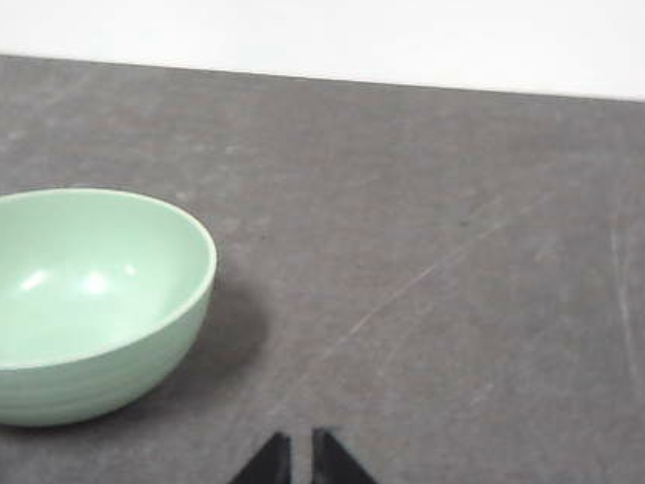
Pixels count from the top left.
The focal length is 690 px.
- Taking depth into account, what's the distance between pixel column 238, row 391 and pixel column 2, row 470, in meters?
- 0.100 meters
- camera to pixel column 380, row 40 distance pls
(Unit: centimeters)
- 70.0 centimeters
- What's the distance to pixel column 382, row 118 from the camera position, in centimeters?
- 62.7 centimeters
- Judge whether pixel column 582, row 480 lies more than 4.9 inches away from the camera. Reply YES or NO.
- YES
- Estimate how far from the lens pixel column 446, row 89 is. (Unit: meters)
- 0.710 meters
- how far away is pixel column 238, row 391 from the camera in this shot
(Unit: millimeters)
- 306 millimeters
